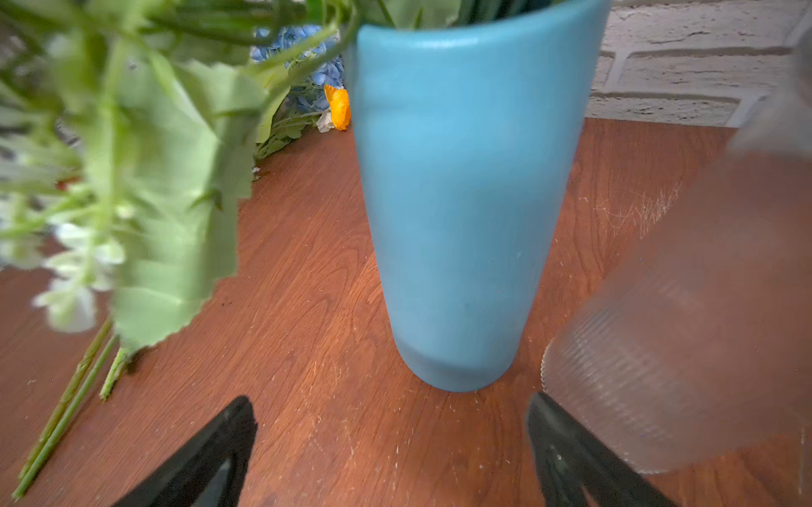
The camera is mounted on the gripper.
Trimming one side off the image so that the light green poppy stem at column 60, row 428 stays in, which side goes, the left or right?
right
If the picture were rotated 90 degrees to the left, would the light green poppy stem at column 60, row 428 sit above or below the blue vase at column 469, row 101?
below
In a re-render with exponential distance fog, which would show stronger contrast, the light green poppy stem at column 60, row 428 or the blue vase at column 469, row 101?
the blue vase
